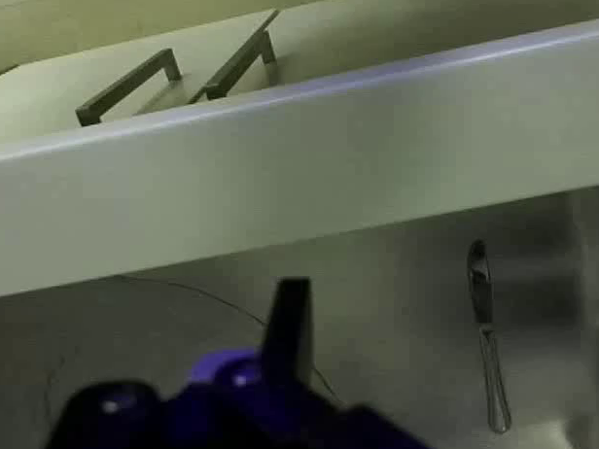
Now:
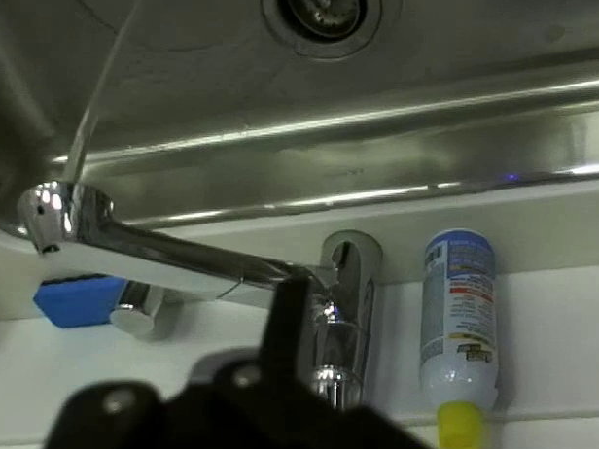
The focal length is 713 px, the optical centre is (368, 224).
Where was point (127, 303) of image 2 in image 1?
out of view
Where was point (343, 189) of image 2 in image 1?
out of view
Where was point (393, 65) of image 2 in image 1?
out of view
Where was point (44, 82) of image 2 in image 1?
out of view
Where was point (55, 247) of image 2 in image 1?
out of view
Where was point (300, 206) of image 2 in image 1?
out of view
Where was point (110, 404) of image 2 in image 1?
on the gripper
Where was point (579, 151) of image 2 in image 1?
out of view
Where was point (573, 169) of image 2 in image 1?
out of view
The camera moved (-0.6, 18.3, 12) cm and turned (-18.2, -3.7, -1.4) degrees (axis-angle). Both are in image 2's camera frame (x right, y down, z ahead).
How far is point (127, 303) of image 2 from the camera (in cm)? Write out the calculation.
In image 1: out of view, so can't triangulate
Depth by eye ≈ 66.9 cm
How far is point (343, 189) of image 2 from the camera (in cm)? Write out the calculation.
In image 1: out of view, so can't triangulate
Depth by eye ≈ 66.9 cm
